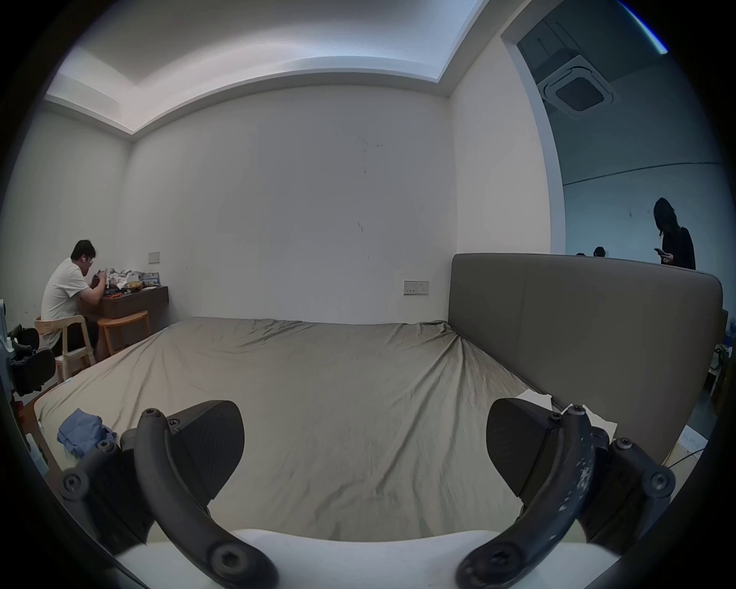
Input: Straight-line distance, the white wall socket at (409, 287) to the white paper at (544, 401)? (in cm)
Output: ~108.1 cm
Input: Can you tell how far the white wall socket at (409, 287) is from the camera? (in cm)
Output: ~146.4 cm
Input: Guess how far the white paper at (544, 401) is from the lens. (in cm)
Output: ~51.4 cm
